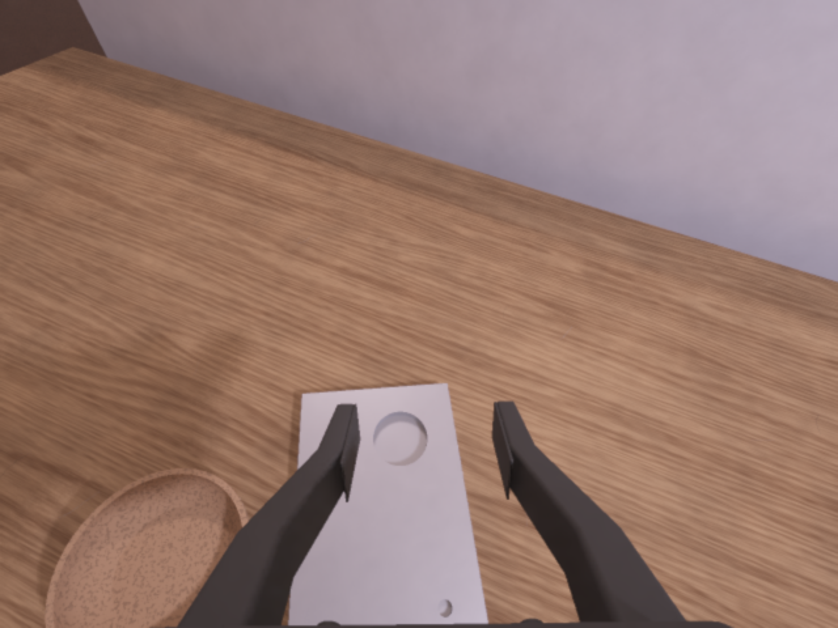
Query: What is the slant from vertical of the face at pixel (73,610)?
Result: 24°.
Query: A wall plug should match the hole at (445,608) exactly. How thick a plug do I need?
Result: 1.0 centimeters.
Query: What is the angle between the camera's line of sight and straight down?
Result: 36°.
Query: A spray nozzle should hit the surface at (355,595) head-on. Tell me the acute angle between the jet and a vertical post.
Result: 0°.
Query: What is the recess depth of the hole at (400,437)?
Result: 0.8 centimeters.
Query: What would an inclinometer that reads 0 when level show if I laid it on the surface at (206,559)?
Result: 0°.
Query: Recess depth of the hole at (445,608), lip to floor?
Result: 0.4 centimeters.
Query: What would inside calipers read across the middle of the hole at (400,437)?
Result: 4.5 centimeters.
